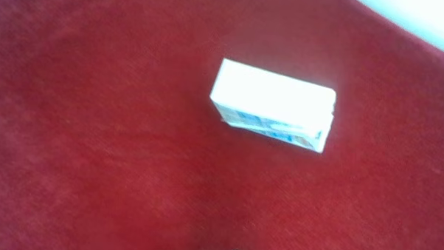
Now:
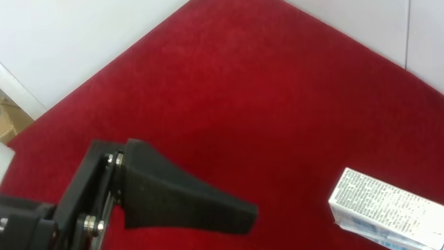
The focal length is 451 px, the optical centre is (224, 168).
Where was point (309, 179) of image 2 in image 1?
[194, 79]
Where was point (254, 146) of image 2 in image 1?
[133, 49]
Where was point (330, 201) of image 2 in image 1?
[212, 97]
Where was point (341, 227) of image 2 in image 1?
[230, 124]
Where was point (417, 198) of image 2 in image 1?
[297, 82]
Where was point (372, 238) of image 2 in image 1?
[259, 130]
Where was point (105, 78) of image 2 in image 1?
out of view
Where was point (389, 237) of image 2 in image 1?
[273, 127]
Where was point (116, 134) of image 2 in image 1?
out of view
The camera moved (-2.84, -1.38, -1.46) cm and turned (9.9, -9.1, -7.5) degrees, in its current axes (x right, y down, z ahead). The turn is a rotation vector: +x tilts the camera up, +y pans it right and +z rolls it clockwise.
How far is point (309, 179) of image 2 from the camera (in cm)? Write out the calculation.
In image 1: (194, 79)
Lens distortion: small
With the camera's turn undone = (194, 79) rotated by (-9.9, 9.1, 7.5) degrees = (272, 159)
Shift in x = 272 - 309 = -37 px
Pixels from centre = 272 - 224 = 48 px
Depth = (focal length * move right - pixels from centre * move ahead) / shift = (451 * (-2.84) - 48 * (-1.46)) / (-37) = (-1280.84 - (-70.08)) / (-37) = -1210.76 / (-37) = 32.7 cm
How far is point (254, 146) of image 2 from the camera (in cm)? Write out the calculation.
In image 1: (133, 49)
Lens distortion: small
With the camera's turn undone = (133, 49) rotated by (-9.9, 9.1, 7.5) degrees = (218, 125)
Shift in x = 218 - 254 = -36 px
Pixels from centre = 218 - 224 = -6 px
Depth = (focal length * move right - pixels from centre * move ahead) / shift = (451 * (-2.84) - (-6) * (-1.46)) / (-36) = (-1280.84 - 8.76) / (-36) = -1289.6 / (-36) = 35.8 cm
